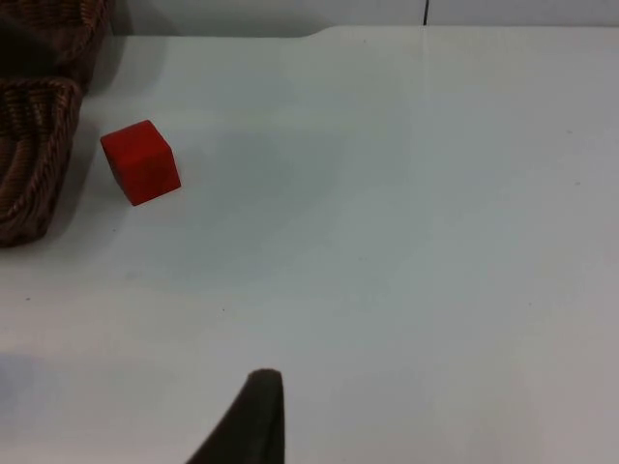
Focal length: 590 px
<question>I'm about to grab the red cube. How wide is it, in cm?</question>
<answer>5.8 centimeters</answer>
